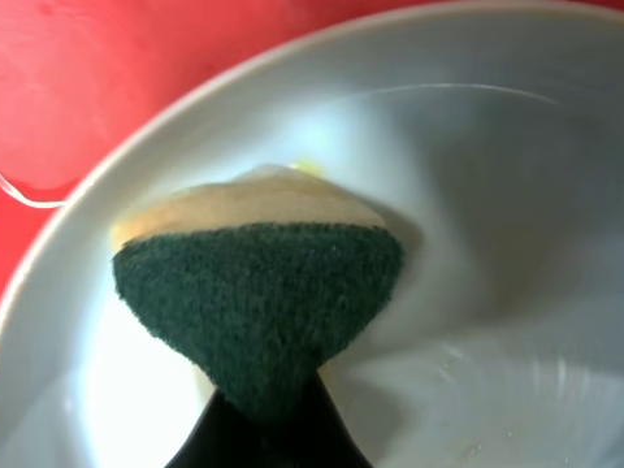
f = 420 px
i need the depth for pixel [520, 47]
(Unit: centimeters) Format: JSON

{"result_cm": 8.4}

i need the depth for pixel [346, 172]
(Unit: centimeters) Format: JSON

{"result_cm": 8.6}

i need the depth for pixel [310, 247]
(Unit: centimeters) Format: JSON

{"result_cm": 7.6}

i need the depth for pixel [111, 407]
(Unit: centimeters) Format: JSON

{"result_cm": 9.5}

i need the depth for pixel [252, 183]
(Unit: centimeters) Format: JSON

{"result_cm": 8.3}

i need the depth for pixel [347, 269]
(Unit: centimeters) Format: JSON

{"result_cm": 7.8}

